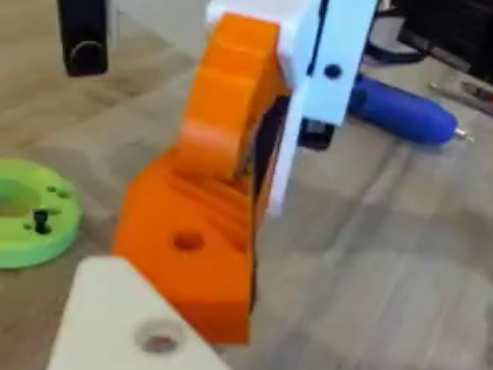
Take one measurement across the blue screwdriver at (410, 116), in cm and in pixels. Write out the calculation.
Physical size ≈ 4.5 cm
Opposite edges: (403, 136), (418, 96)
Size in pixels = √((418 - 403)² + (136 - 96)²) = 43 px
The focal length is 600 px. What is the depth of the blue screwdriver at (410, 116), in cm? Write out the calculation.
Depth = focal length × physical size / size in pixels = 600 × 4.5 / 43 = 62.8 cm
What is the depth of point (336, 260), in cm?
45.2
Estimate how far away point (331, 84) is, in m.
0.264
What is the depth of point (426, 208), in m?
0.553
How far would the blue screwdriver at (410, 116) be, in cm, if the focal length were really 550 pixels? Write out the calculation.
Depth = focal length × physical size / size in pixels = 550 × 4.5 / 43 = 57.6 cm
